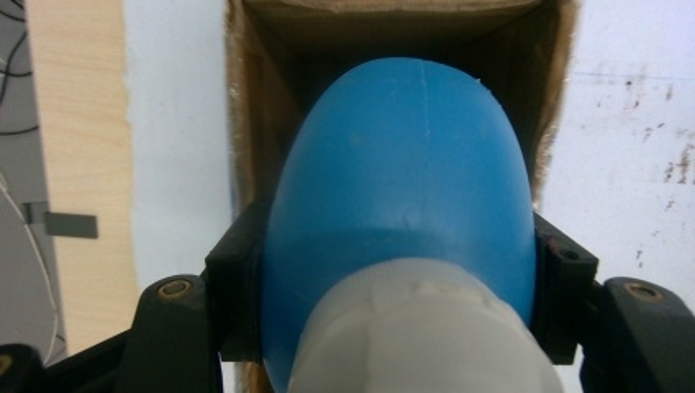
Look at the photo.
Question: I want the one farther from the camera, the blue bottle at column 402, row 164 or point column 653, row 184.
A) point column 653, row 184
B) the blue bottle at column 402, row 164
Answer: A

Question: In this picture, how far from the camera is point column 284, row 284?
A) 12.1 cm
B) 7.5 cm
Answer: B

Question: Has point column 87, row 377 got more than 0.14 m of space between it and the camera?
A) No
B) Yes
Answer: A

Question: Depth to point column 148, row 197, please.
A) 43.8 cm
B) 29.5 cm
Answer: B

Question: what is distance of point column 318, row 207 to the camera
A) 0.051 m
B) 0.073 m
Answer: B

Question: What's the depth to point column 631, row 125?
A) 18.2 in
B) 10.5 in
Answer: B

